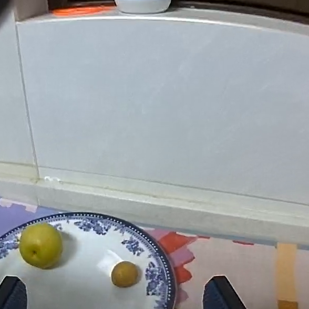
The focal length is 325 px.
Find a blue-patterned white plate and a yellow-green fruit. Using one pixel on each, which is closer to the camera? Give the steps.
Blue-patterned white plate: pixel (157, 304), depth ≈ 29.4 cm
Yellow-green fruit: pixel (40, 245), depth ≈ 32.8 cm
Comparison: 29.4 < 32.8
Closer to the camera: blue-patterned white plate
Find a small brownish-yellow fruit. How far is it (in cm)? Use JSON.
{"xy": [124, 273], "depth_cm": 31.7}
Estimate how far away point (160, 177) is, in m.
0.37
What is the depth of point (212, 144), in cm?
32.7
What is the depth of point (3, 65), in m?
0.34
